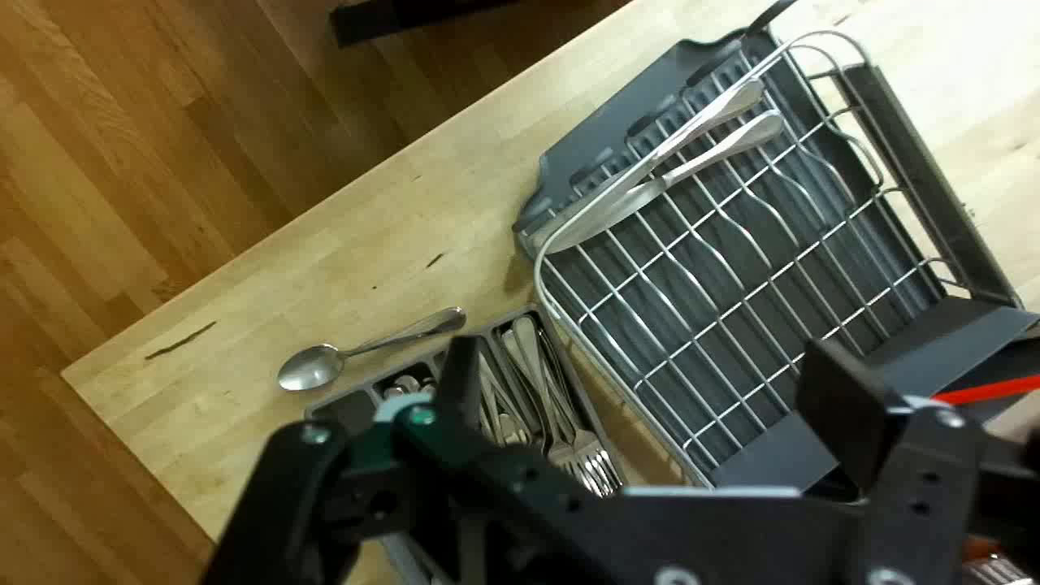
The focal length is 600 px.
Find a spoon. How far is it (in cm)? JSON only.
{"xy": [374, 346], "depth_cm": 60.9}
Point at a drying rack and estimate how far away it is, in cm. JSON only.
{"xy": [731, 325], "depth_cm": 58.9}
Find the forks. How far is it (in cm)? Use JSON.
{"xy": [586, 459], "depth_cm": 60.6}
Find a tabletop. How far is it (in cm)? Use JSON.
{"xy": [357, 260], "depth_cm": 59.1}
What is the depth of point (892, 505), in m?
0.084
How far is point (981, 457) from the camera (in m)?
0.104
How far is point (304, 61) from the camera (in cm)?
135.4
